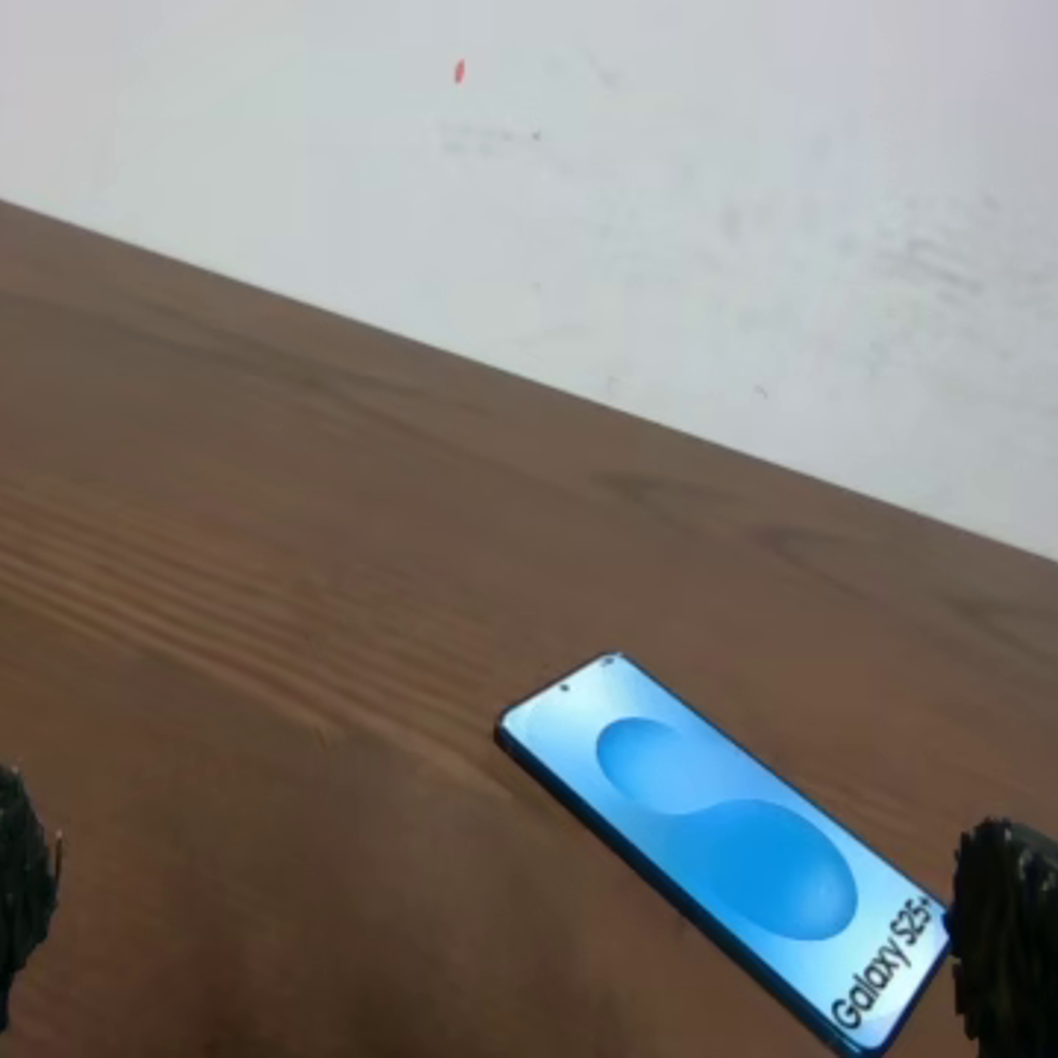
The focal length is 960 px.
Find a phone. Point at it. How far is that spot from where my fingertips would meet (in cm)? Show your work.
Where the fingertips would meet: at (490, 869), depth ≈ 9.5 cm
Phone: at (809, 909), depth ≈ 30.1 cm
Forward = object depth − fingertip depth = 30.1 − 9.5 = 20.6 cm
Right of the fingertips ≈ 9.9 cm
Down from the fingertips ≈ 8.6 cm
Distance = √(forward² + right² + down²) = √(20.6² + 9.9² + 8.6²) = 24.4 cm
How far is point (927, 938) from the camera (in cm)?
30.0
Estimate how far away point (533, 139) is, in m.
0.55
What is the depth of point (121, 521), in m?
0.39
